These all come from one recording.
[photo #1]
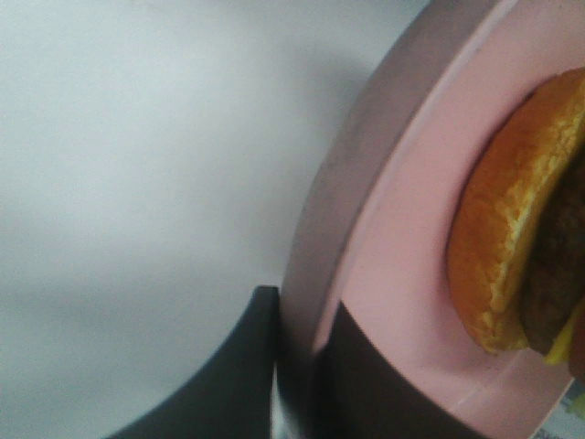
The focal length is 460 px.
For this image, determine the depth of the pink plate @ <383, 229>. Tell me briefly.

The pink plate @ <383, 229> is at a depth of 12.9 cm.

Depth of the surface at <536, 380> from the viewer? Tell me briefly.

The depth of the surface at <536, 380> is 18.2 cm.

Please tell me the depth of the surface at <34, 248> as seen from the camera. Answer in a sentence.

In this image, the depth of the surface at <34, 248> is roughly 17.4 cm.

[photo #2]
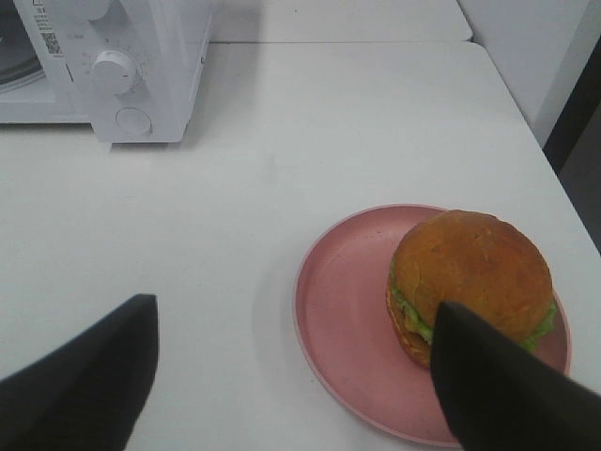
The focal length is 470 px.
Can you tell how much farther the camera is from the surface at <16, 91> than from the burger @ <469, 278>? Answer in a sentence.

From the viewpoint, the surface at <16, 91> is farther than the burger @ <469, 278> by approximately 19.2 cm.

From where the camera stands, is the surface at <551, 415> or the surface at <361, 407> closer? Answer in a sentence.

Between the surface at <551, 415> and the surface at <361, 407>, the one more in the foreground is the surface at <551, 415>.

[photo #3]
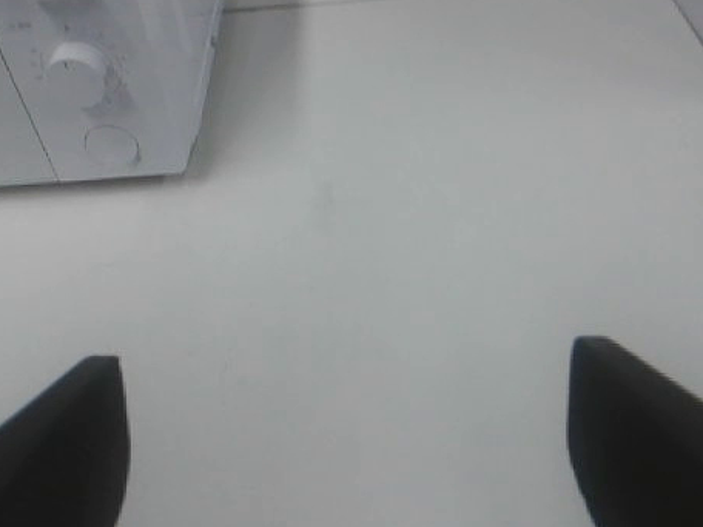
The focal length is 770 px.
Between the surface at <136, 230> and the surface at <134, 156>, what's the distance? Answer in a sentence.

The surface at <136, 230> and the surface at <134, 156> sit about 5.2 cm from each other.

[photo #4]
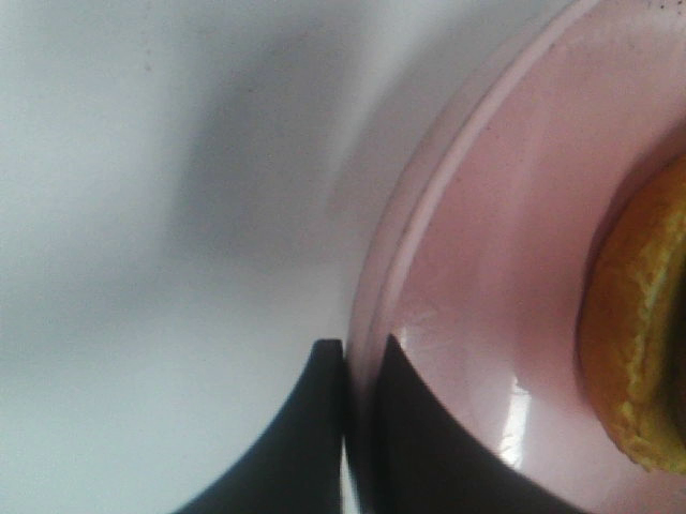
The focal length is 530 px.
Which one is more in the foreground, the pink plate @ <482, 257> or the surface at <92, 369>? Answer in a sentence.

Between the surface at <92, 369> and the pink plate @ <482, 257>, the nearer to the camera turns out to be the pink plate @ <482, 257>.

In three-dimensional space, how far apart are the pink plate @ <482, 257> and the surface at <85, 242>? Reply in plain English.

Straight-line distance, the pink plate @ <482, 257> to the surface at <85, 242>: 10.1 cm.

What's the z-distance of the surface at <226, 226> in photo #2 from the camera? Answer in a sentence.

From the lens, the surface at <226, 226> in photo #2 is about 46.4 cm away.

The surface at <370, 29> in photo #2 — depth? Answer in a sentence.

Looking through the camera, the surface at <370, 29> in photo #2 is about 70.2 cm away.

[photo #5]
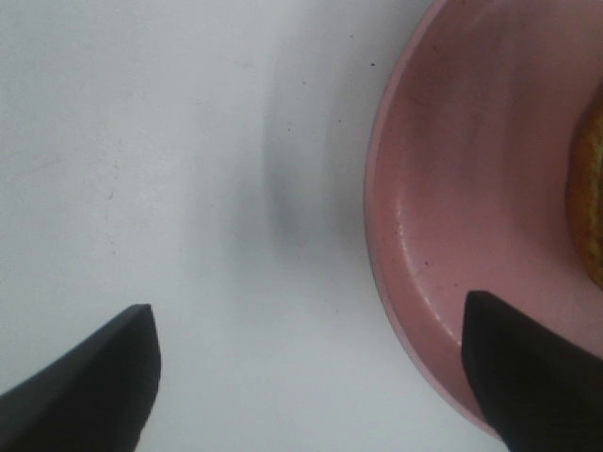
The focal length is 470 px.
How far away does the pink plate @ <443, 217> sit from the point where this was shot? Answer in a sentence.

Looking through the camera, the pink plate @ <443, 217> is about 18.9 cm away.

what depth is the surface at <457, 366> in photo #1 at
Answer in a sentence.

Judging by eye, the surface at <457, 366> in photo #1 is 17.1 cm from the camera.

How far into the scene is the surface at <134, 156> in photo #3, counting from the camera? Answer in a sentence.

The camera is separated from the surface at <134, 156> in photo #3 by 53.0 cm.

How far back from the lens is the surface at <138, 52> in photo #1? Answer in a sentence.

Measured from the camera, the surface at <138, 52> in photo #1 is 18.3 cm away.

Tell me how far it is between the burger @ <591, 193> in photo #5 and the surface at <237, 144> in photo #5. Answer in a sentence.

A straight line from the burger @ <591, 193> in photo #5 to the surface at <237, 144> in photo #5 would be 13.0 cm long.

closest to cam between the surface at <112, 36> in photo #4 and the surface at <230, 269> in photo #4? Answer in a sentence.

Between the surface at <112, 36> in photo #4 and the surface at <230, 269> in photo #4, the one closer to the camera is the surface at <112, 36> in photo #4.

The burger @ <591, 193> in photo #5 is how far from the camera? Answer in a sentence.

The photo places the burger @ <591, 193> in photo #5 at a depth of 16.9 cm.

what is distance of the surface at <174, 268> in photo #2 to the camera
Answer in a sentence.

The surface at <174, 268> in photo #2 lies at roughly 43.5 cm from the camera.

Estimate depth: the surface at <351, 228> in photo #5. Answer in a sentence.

In camera coordinates, the surface at <351, 228> in photo #5 has a depth of 19.3 cm.

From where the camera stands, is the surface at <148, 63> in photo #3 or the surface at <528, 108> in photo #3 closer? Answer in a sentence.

Of the surface at <148, 63> in photo #3 and the surface at <528, 108> in photo #3, the shallower in depth is the surface at <148, 63> in photo #3.

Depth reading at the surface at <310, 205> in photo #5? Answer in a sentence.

The camera sees the surface at <310, 205> in photo #5 at a depth of 19.1 cm.

